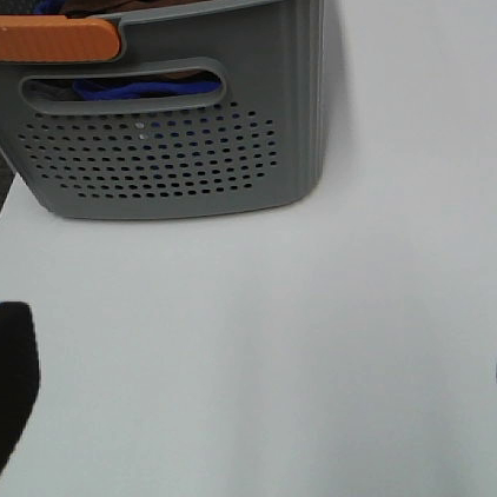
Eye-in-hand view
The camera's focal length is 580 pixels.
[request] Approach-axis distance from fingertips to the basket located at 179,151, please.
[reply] 26.8 cm in the pointing direction.
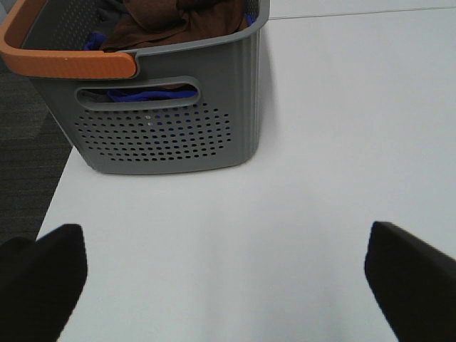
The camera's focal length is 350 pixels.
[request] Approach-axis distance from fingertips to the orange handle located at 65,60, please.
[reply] 21.3 cm in the pointing direction.
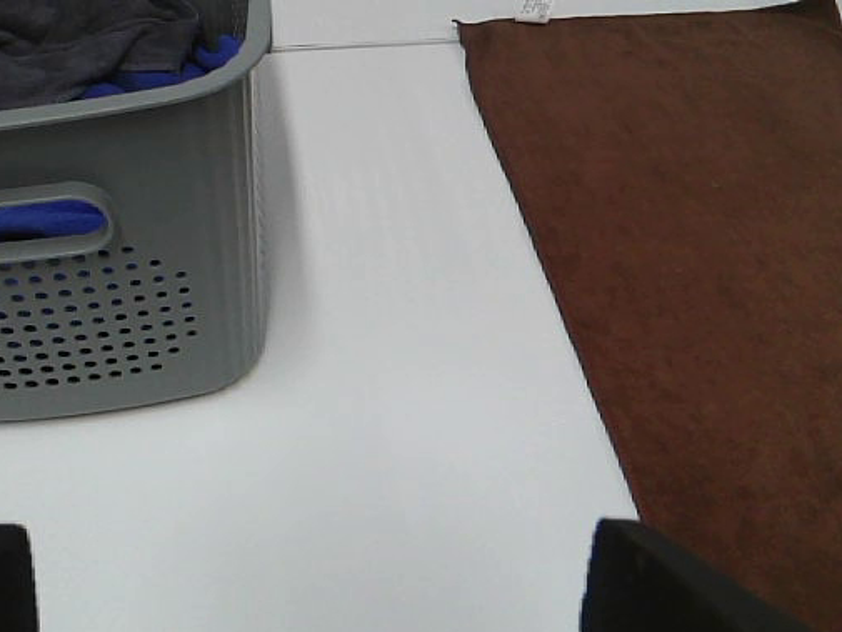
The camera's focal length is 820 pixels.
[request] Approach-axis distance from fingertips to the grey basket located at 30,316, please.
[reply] 25.5 cm in the pointing direction.
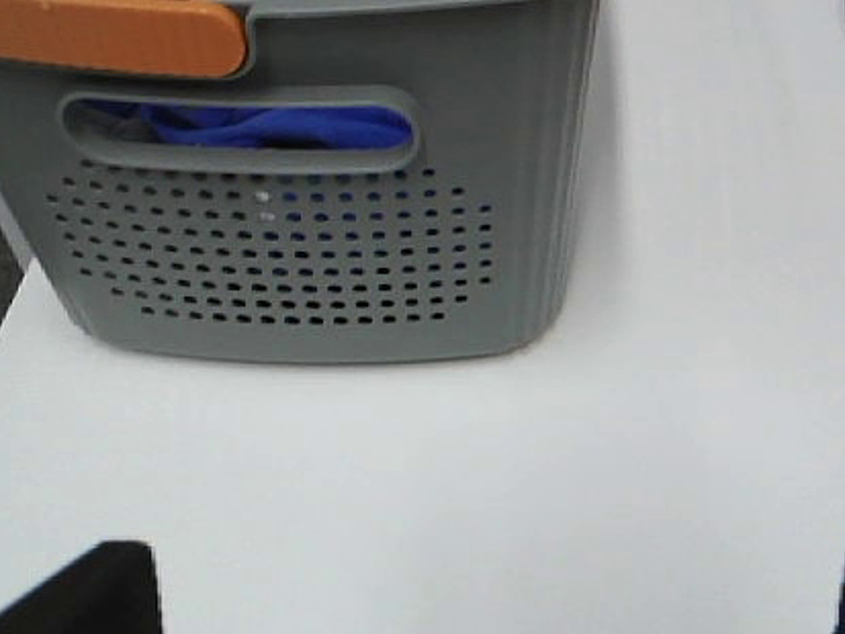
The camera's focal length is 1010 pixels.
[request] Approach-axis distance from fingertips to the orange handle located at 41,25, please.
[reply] 21.9 cm in the pointing direction.
